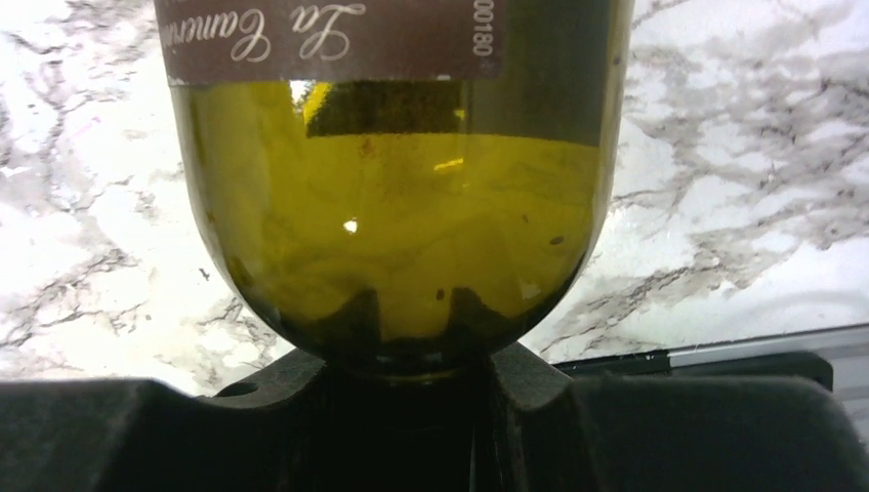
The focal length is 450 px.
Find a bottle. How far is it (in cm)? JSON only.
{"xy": [397, 123], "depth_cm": 6.7}
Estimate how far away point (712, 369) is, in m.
0.268
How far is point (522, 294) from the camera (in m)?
0.083
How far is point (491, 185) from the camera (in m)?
0.073
